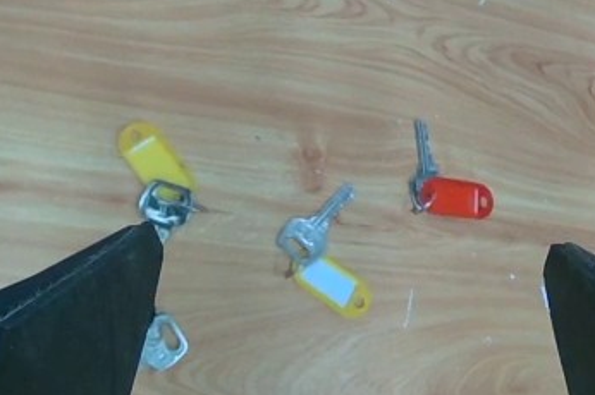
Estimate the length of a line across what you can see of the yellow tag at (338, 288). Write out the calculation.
Actual size: about 4.0 cm
Edges: (308, 267), (367, 308)
Apparent size = sqrt((367 - 308)^2 + (308 - 267)^2) = 72 px
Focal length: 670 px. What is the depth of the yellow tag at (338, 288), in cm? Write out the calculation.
Depth = focal length * actual size / apparent size = 670 * 4.0 / 72 = 37.2 cm
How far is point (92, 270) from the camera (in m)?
0.114
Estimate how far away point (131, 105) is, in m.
0.343
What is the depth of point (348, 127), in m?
0.383
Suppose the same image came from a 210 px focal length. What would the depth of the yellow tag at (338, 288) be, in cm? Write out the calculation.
Depth = focal length * actual size / apparent size = 210 * 4.0 / 72 = 11.7 cm
